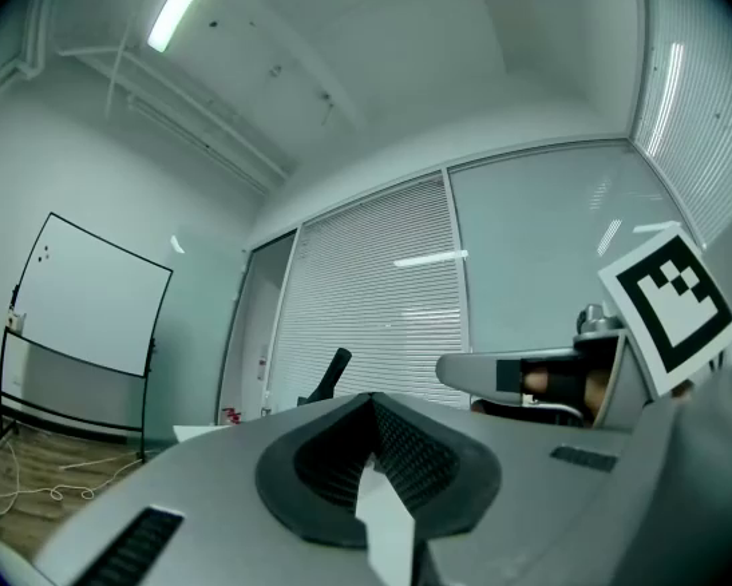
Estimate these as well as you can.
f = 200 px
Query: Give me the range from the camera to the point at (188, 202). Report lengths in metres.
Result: About 1.555 m.
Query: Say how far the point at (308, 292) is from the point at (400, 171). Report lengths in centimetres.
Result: Roughly 102.3 cm.
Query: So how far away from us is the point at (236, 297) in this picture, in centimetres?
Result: It's 191.5 cm away.
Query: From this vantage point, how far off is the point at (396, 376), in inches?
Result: The point at (396, 376) sits about 33.6 in away.
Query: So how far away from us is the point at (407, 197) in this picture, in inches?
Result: 46.3 in from the camera.
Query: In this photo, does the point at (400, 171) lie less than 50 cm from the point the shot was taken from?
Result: no
